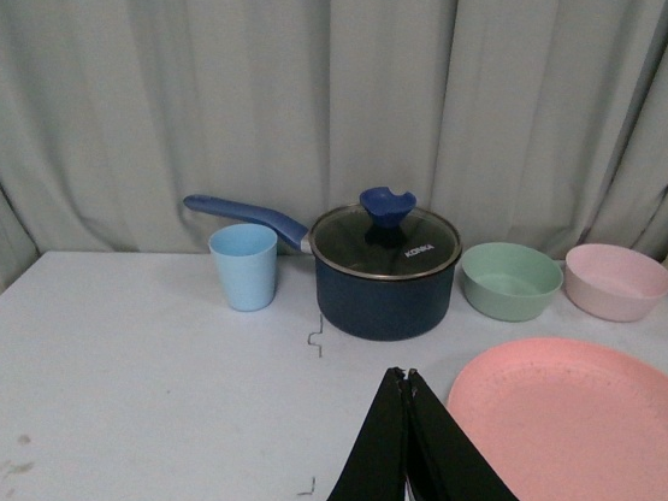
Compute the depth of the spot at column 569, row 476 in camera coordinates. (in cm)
36.8 centimetres.
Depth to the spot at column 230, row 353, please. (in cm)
50.9 centimetres.
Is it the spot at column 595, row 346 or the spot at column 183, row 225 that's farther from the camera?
The spot at column 183, row 225.
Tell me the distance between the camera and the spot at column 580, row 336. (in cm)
53.2 centimetres.
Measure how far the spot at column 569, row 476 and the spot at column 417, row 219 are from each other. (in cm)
30.4 centimetres.
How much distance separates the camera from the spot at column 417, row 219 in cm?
56.1 centimetres.
